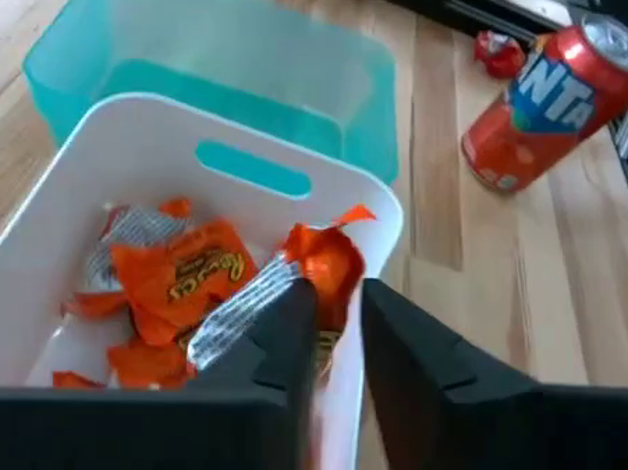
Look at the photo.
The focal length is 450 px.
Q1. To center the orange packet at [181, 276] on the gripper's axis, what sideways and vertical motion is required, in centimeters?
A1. 6.5 left / 3.8 down

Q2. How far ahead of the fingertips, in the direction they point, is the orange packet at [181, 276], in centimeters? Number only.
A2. 9.0

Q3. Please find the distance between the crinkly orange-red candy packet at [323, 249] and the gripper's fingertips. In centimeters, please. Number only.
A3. 1.4

